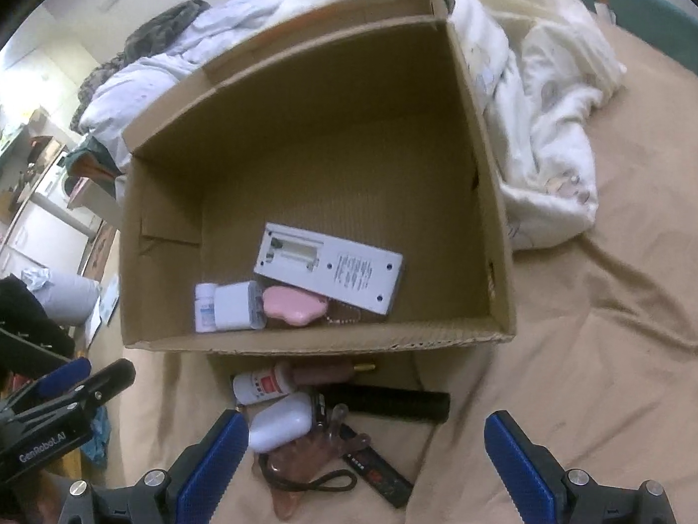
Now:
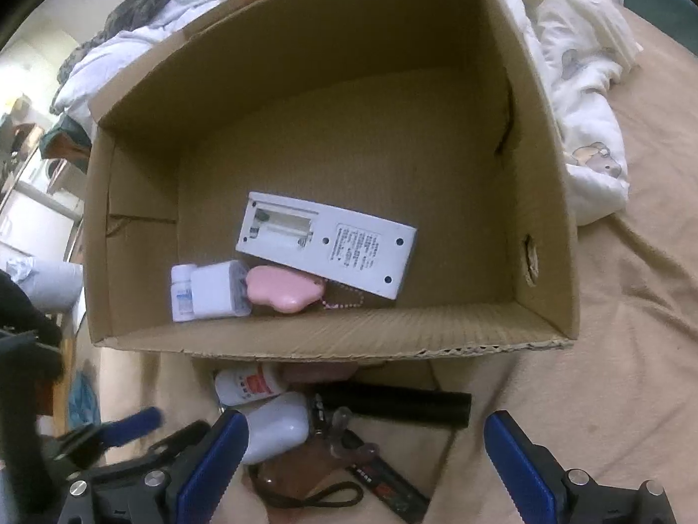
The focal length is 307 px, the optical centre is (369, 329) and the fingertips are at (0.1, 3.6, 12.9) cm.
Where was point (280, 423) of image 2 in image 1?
[288, 416]
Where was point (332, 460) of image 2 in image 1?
[330, 450]
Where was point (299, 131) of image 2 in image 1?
[308, 171]
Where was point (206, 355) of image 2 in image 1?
[231, 352]
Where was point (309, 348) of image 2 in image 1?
[312, 346]
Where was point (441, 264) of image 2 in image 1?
[425, 285]
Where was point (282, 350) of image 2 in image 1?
[291, 347]
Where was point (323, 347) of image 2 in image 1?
[323, 345]
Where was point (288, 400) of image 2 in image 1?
[295, 398]
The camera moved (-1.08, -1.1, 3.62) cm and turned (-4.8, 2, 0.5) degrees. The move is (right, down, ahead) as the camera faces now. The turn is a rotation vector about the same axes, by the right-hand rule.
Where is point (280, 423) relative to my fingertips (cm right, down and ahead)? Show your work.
Match in image 1: (288, 416)
Lens distortion: small
Corrected for the turn = (288, 416) rotated by (4.8, -2, -0.5) degrees = (279, 390)
Shift in y = 390 - 423 = -33 px
Pixels from centre = 390 - 329 = 61 px
Depth = (focal length * move down - pixels from centre * move ahead) / shift = (307 * (-1.1) - 61 * 3.62) / (-33) = (-337.7 - 220.82) / (-33) = -558.52 / (-33) = 16.9 cm
Right of the camera ~ -5.2 cm
Down from the camera ~ 5.5 cm
From the fingertips = (right, down, depth) - fingertips = (-5.2, 5.5, 16.9) - (0.1, 3.6, 12.9) = (-5.3, 1.9, 4.0) cm
Would closing now pinch that exact spot? no
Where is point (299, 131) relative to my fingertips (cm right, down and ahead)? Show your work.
Match in image 1: (308, 171)
Lens distortion: too large to triangulate
Estimated depth ~ 18.9 cm
Right of the camera ~ -5.2 cm
Down from the camera ~ -14.7 cm
From the fingertips = (right, down, depth) - fingertips = (-5.2, -14.7, 18.9) - (0.1, 3.6, 12.9) = (-5.3, -18.3, 6.0) cm
Would closing now pinch that exact spot? no
